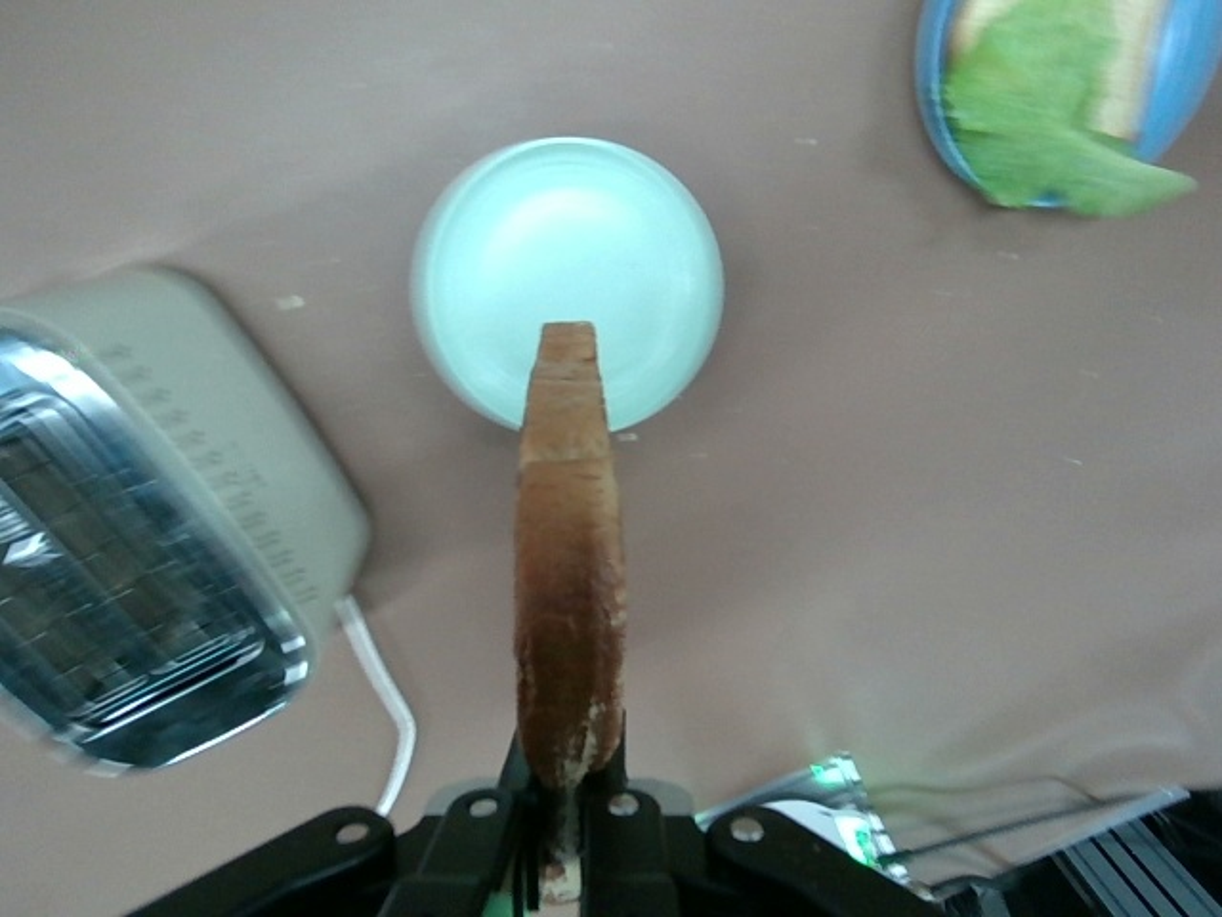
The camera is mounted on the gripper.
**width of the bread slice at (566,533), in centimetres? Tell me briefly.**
To fit around the bread slice at (566,533), the fingers should spread 1.6 centimetres.

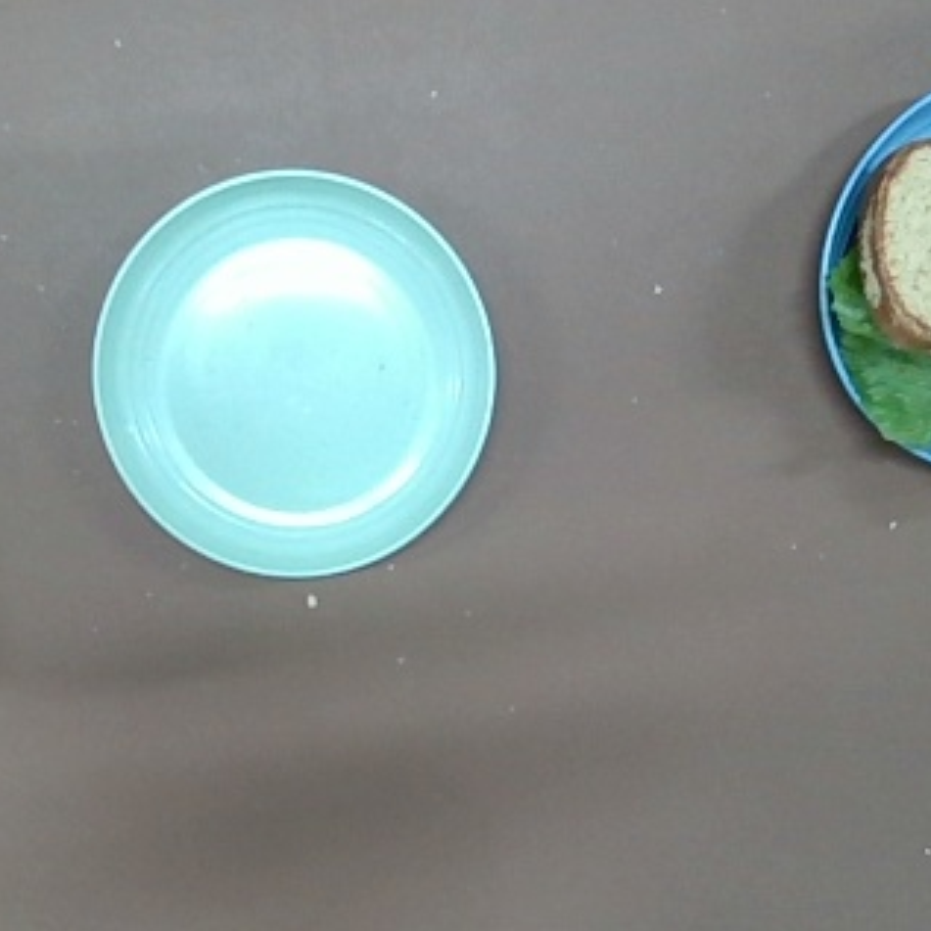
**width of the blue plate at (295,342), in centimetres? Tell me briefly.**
To fit around the blue plate at (295,342), the fingers should spread 19.8 centimetres.

